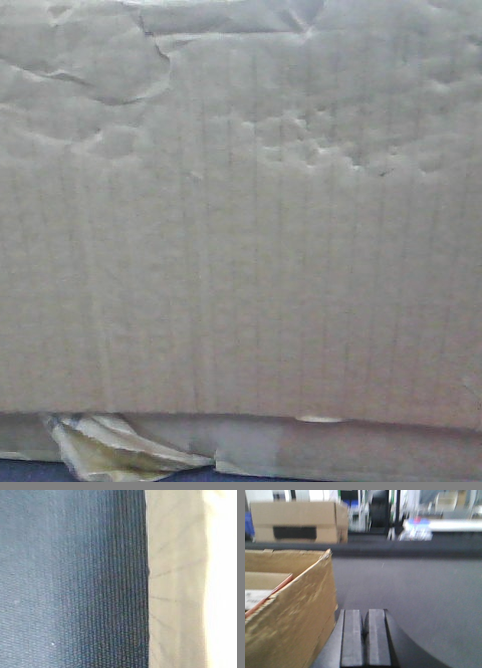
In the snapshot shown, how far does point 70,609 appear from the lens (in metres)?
0.26

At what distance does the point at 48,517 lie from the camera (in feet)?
0.86

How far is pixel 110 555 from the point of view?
10.26 inches

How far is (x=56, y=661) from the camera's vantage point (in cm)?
26.0

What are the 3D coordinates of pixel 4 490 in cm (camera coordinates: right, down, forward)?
(-6.5, -5.0, 26.3)

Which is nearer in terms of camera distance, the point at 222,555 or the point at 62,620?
the point at 222,555

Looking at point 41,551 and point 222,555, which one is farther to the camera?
point 41,551

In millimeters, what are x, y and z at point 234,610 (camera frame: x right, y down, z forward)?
(19, 5, 71)

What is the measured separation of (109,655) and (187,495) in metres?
0.18

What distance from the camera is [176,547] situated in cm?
10.4

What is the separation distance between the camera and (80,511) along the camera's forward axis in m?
0.26

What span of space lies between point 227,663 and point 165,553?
0.186 feet

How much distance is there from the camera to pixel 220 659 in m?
0.07

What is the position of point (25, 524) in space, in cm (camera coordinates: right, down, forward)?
(-5.3, -3.1, 26.2)

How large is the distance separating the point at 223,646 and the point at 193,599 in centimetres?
1.5

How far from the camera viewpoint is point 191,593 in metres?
0.09

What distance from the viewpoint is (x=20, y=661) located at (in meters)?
0.26

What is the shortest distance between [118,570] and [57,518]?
4.6 cm

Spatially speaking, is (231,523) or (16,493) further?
(16,493)

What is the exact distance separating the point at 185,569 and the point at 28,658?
0.19m

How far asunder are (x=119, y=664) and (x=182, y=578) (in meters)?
0.17
